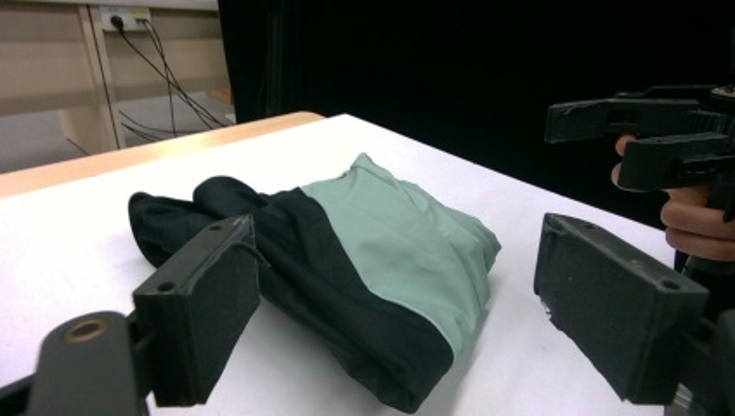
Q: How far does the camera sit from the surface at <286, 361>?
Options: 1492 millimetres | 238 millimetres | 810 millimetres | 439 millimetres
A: 238 millimetres
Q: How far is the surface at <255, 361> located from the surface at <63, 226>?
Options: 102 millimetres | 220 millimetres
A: 220 millimetres
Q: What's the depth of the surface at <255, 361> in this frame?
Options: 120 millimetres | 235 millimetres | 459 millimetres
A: 235 millimetres
